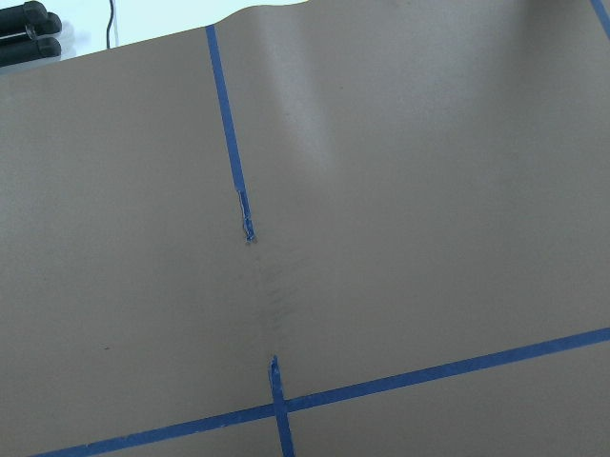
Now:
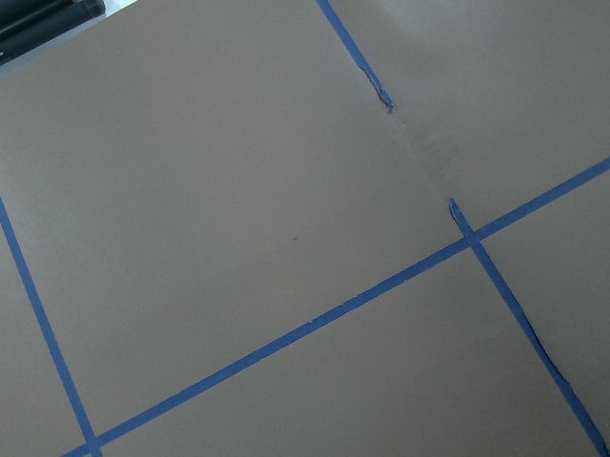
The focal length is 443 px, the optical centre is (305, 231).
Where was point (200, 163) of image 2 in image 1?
[50, 239]
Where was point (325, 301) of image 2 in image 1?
[109, 427]
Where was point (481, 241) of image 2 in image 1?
[288, 414]
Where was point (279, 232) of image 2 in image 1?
[94, 337]
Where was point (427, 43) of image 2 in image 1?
[309, 184]
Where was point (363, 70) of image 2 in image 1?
[238, 193]
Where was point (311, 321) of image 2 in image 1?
[87, 444]
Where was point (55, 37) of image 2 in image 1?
[3, 67]
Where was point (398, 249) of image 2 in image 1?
[202, 395]
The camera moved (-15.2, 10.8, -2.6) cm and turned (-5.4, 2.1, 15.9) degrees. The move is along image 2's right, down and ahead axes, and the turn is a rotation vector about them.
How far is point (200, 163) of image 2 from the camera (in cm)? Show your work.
Same point in image 1: (50, 239)
Lens distortion: small
Corrected for the turn = (50, 239) rotated by (5.4, -2.1, -15.9) degrees = (36, 271)
Disparity in x = 36 − 200 = -164 px
Pixels from centre = 36 − 305 = -269 px
Depth = (focal length × move right − pixels from centre × move ahead) / disparity = (443 × (-15.2) − (-269) × (-2.6)) / (-164) = (-6733.6 − 699.4) / (-164) = -7433 / (-164) = 45.3 cm
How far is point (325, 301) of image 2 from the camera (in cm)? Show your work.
Same point in image 1: (109, 427)
Lens distortion: small
Corrected for the turn = (109, 427) rotated by (5.4, -2.1, -15.9) degrees = (152, 428)
Disparity in x = 152 − 325 = -173 px
Pixels from centre = 152 − 305 = -153 px
Depth = (focal length × move right − pixels from centre × move ahead) / disparity = (443 × (-15.2) − (-153) × (-2.6)) / (-173) = (-6733.6 − 397.8) / (-173) = -7131.4 / (-173) = 41.2 cm
